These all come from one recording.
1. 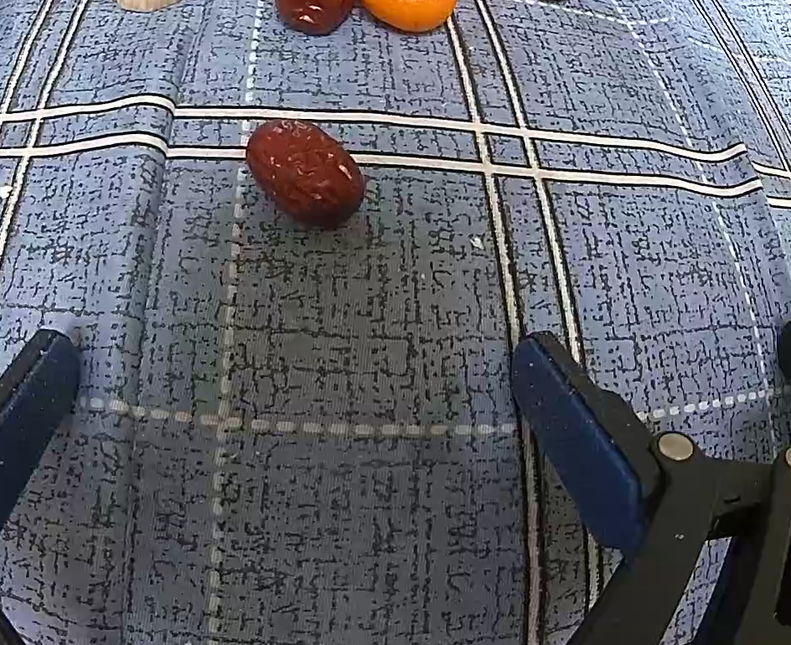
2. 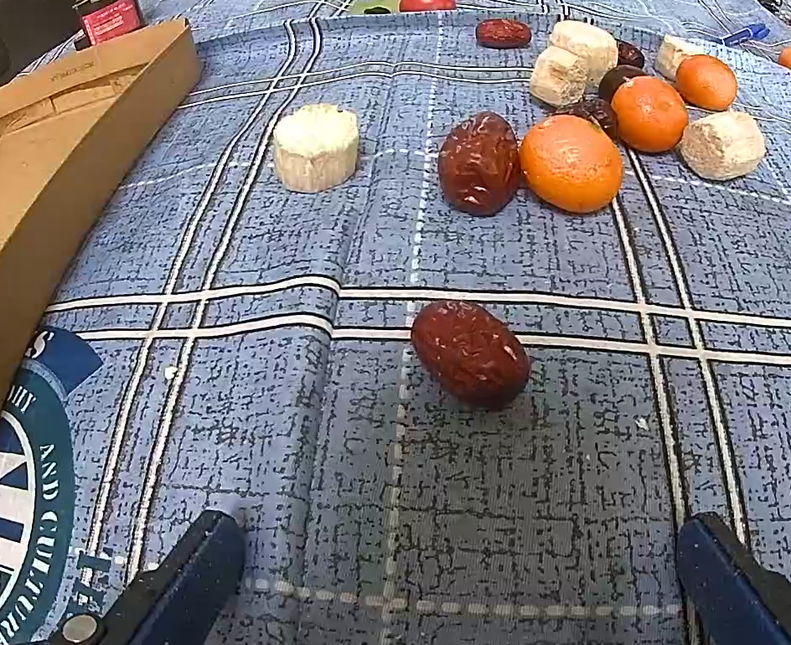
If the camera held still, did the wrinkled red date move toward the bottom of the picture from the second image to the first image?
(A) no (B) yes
(A)
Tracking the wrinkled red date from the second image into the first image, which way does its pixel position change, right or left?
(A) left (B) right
(A)
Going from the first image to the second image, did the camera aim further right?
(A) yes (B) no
(B)
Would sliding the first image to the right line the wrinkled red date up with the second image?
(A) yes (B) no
(A)
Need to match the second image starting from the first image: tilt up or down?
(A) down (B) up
(B)
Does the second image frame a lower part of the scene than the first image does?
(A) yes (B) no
(B)
